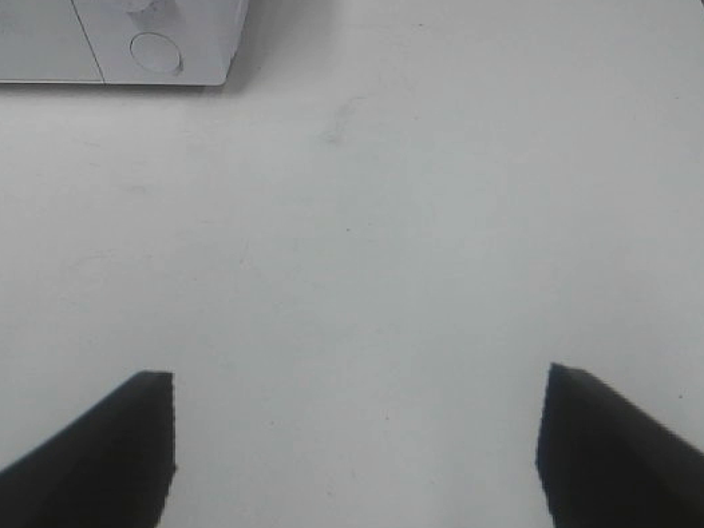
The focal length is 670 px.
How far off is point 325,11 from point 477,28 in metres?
0.134

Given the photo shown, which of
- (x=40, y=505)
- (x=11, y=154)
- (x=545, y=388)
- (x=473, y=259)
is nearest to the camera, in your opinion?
(x=40, y=505)

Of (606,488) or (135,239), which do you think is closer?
(606,488)

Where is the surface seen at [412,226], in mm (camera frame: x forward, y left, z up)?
(446, -41, 25)

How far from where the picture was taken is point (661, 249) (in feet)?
1.418

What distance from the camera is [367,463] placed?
354mm

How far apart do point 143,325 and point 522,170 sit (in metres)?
0.277

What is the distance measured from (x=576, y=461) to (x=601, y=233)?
0.363m

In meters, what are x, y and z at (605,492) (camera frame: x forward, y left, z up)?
(0.096, -0.036, -0.032)

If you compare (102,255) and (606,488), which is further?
(102,255)

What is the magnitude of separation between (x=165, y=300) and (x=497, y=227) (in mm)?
219

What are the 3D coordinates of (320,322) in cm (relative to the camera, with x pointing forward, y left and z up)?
(40.4, 1.9, -3.5)

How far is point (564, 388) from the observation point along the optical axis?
0.110 m

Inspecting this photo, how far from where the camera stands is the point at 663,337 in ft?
1.295

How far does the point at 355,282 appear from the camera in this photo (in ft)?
1.379

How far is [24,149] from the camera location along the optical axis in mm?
495

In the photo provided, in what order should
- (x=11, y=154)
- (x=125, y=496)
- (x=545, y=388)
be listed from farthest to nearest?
(x=11, y=154) > (x=545, y=388) > (x=125, y=496)

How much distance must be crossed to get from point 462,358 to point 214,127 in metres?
0.259

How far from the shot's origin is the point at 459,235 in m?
0.441

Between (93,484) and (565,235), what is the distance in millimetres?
396

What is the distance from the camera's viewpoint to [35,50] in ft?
1.602

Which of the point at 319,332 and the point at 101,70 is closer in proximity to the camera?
the point at 319,332

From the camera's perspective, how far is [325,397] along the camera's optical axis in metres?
0.375
